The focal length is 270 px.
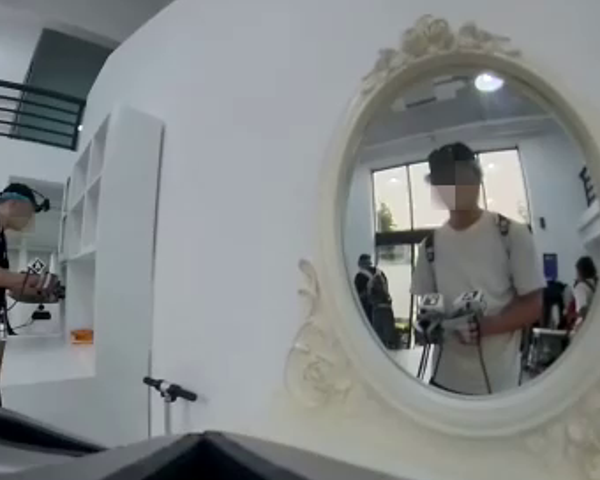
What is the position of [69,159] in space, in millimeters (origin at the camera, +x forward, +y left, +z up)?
(2333, 2516, 1096)

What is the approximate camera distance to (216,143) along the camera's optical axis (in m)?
0.848

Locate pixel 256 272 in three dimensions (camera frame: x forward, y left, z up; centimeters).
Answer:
(66.0, 10.5, -8.0)

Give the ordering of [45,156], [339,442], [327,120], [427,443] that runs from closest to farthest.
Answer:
[427,443], [339,442], [327,120], [45,156]

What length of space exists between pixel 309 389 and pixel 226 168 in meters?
0.644

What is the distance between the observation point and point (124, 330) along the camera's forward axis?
0.836 m

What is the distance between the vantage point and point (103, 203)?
84.2 centimetres

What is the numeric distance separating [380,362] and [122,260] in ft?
3.093

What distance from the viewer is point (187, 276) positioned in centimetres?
83.5

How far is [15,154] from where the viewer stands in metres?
1.815

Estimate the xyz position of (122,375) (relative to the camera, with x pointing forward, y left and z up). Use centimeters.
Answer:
(79.3, 67.8, -52.6)

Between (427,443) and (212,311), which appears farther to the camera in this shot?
(212,311)

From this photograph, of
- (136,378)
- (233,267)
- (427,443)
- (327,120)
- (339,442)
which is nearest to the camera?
(427,443)

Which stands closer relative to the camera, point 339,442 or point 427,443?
point 427,443

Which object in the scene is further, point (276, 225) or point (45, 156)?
point (45, 156)

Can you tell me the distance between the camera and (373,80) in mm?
535

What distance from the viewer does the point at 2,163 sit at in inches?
66.75

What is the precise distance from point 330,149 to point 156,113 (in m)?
1.080

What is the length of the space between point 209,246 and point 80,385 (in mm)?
725

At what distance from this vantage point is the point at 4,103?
1.761 metres

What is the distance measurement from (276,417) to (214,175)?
0.717 meters

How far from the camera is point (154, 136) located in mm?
1073

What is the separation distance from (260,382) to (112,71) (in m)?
2.960
